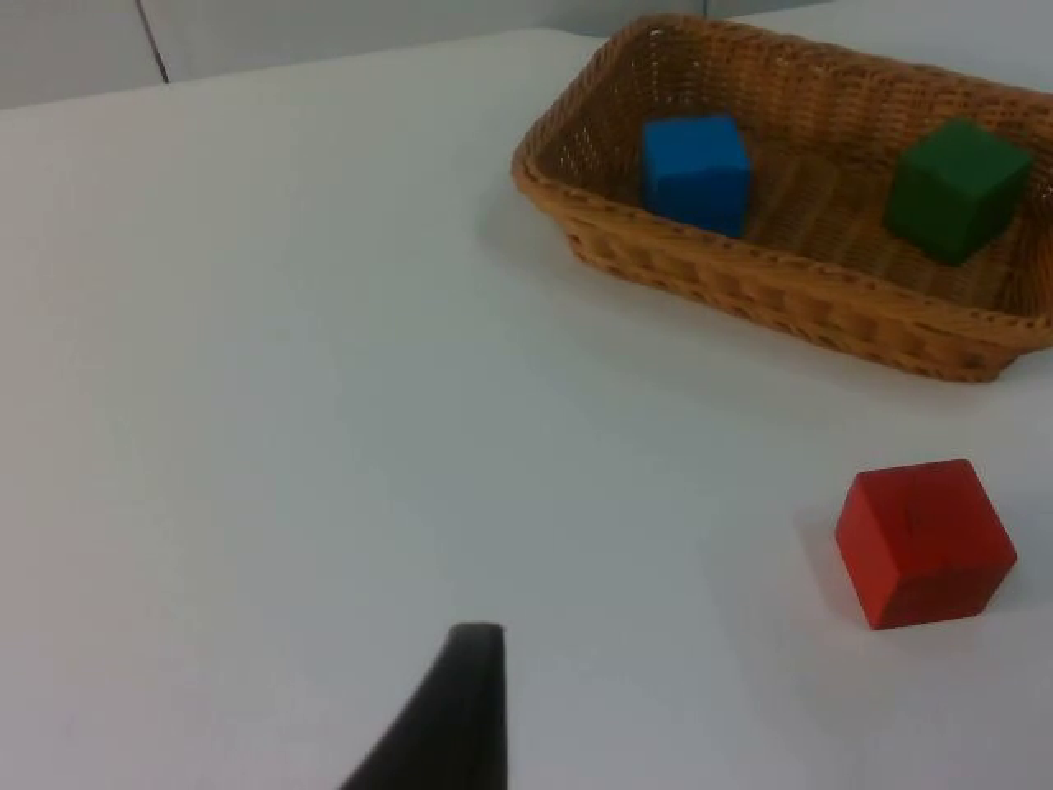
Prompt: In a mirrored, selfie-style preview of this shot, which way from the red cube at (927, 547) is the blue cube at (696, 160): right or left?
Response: Right

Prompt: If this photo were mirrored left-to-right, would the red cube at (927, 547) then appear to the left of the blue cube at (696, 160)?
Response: Yes

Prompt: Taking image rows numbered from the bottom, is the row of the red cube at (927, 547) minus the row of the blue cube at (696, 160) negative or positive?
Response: Negative

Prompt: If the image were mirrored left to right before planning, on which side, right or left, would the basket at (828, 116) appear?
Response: Left

